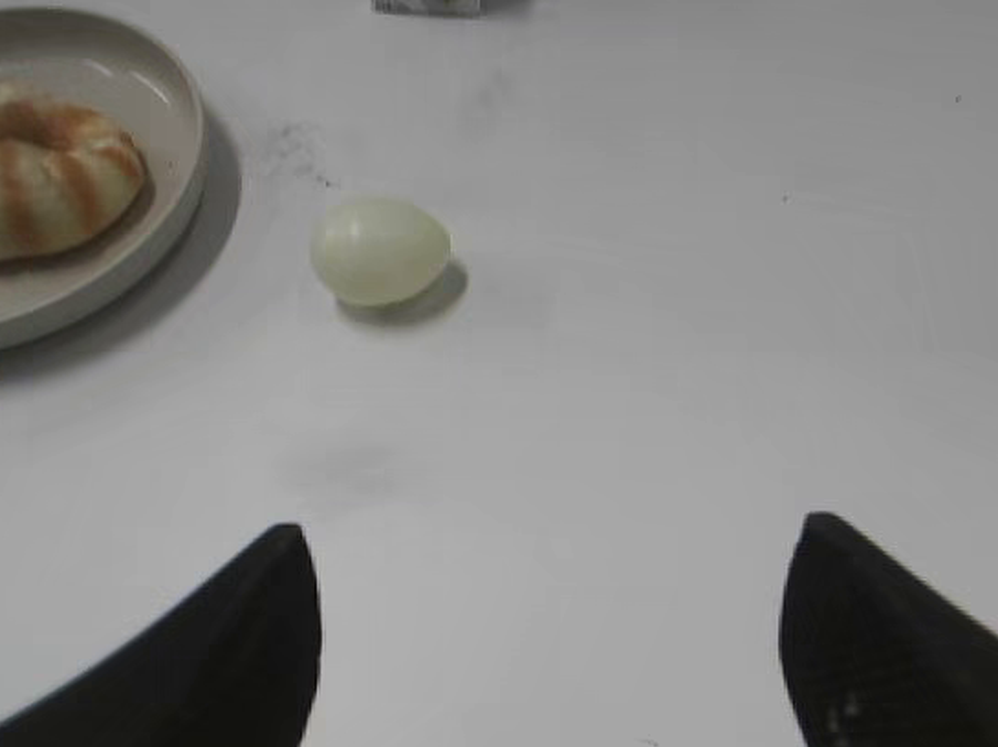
Query: gripper aperture needed for the pale egg (inches)? Digits only.
Result: 2.3
Query: I need to know which is nearer the camera, the croissant or the plate.
Result: croissant
